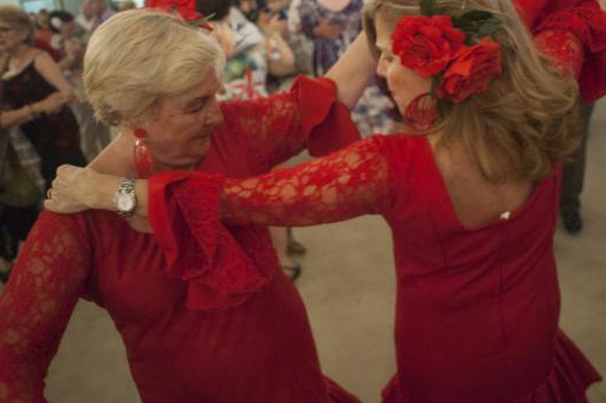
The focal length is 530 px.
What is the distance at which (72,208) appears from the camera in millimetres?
1032

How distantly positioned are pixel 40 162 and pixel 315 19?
87.1 inches

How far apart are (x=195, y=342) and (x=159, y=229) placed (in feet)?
1.19

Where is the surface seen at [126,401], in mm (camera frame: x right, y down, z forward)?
(-818, 936, 2685)

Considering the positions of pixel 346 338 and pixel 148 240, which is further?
pixel 346 338

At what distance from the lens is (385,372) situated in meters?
2.47

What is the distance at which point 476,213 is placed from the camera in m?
1.04

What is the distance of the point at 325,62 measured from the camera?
4.21 m

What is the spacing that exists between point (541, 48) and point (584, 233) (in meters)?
2.21

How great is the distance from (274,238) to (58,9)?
13.0 feet

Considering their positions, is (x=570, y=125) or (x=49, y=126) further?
(x=49, y=126)

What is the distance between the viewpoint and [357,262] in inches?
133

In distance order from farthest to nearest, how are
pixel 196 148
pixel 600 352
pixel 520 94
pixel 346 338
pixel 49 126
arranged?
pixel 49 126, pixel 346 338, pixel 600 352, pixel 196 148, pixel 520 94

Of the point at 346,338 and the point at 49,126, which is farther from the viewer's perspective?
the point at 49,126

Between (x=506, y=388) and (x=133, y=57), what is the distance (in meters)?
1.14

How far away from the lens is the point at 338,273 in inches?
130

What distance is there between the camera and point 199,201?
96 cm

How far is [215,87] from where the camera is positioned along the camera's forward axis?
1.20 m

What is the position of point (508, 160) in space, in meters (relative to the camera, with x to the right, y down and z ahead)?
(0.41, -0.08, 1.00)

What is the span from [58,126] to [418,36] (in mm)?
3420

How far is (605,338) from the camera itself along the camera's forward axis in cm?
232

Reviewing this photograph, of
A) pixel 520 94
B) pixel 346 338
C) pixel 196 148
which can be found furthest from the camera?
pixel 346 338

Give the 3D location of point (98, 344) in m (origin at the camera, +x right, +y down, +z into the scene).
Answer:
(-1.12, 0.79, 3.17)
